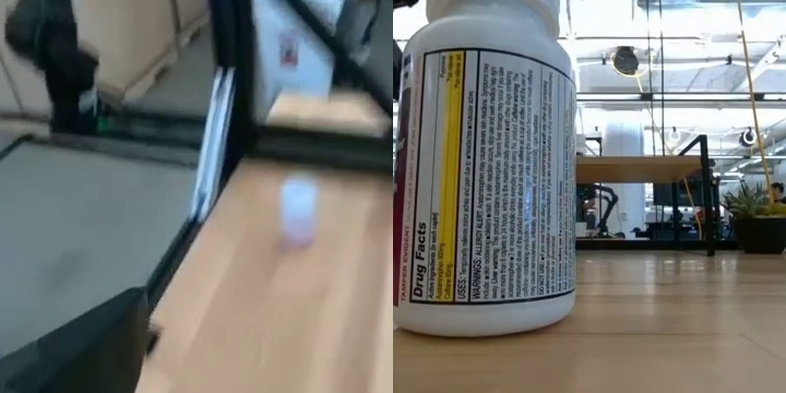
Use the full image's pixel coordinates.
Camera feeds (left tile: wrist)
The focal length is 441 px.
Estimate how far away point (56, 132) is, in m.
0.600
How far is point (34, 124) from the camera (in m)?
2.326
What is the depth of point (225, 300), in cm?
38.0
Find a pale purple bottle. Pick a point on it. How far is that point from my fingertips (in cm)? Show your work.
Where the fingertips would meet: at (278, 303), depth: about 10.9 cm
Pale purple bottle: at (300, 209), depth: about 39.5 cm
Forward = object depth - fingertip depth = 39.5 - 10.9 = 28.6 cm
Right of the fingertips: about 4.7 cm
Down from the fingertips: about -3.6 cm
Distance = sqrt(forward^2 + right^2 + down^2) = sqrt(28.6^2 + 4.7^2 + (-3.6)^2) = 29.2 cm
